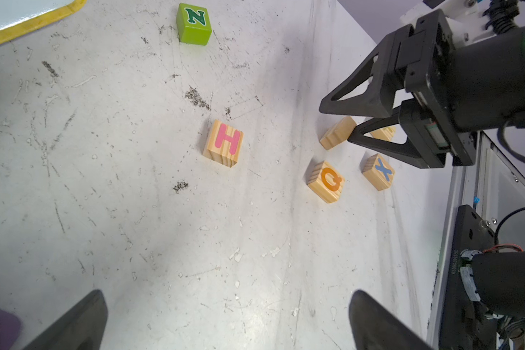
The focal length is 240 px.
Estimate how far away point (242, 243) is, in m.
0.205
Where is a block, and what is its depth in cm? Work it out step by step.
Position in the image: (194, 30)
Endpoints: (176, 22), (210, 26)
Size in pixels = sqrt((210 - 176)^2 + (26 - 22)^2) = 34 px
True size ≈ 3.4 cm
Depth = focal length * true size / size in pixels = 240 * 3.4 / 34 = 24.0 cm
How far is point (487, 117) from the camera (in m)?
0.162
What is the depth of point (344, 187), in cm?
27.6
